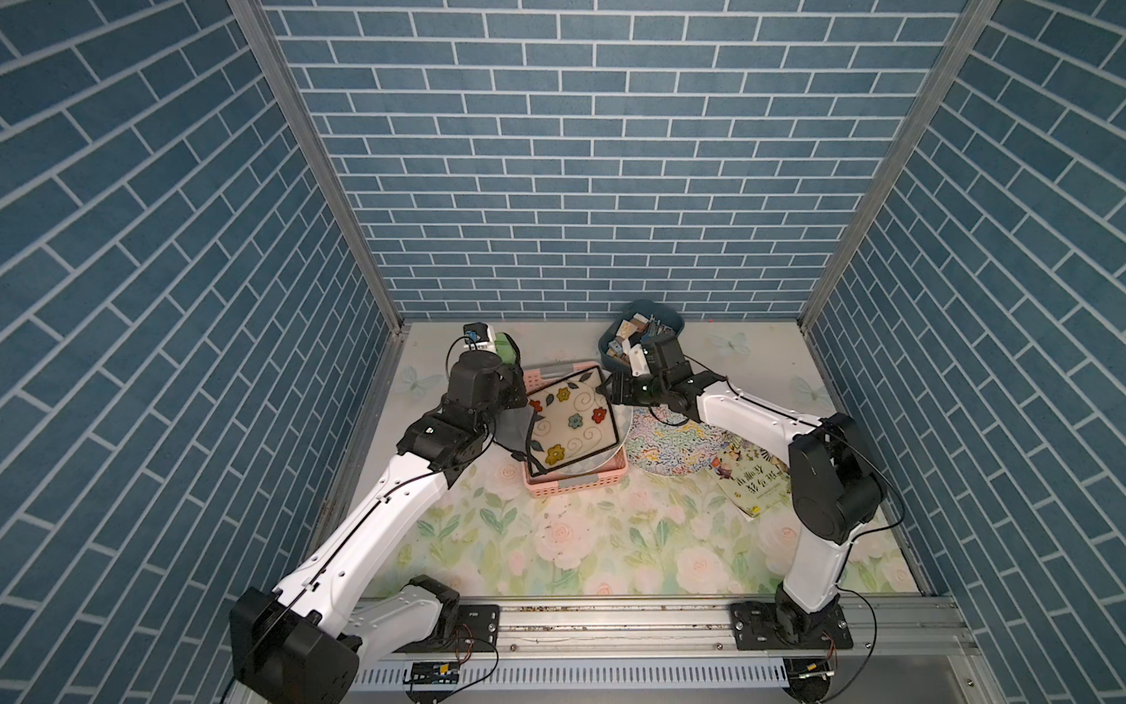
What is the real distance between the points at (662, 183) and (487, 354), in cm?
60.7
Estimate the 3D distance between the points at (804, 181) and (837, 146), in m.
0.085
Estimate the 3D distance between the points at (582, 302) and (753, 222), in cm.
48.0
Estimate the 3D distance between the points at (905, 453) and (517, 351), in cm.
82.2
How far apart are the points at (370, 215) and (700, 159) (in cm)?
75.8
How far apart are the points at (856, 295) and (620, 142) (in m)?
0.684
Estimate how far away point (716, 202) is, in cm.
98.5
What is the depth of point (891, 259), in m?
0.936
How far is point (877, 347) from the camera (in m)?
0.975
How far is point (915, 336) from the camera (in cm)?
86.8
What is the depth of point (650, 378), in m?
0.806
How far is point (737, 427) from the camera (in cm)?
61.6
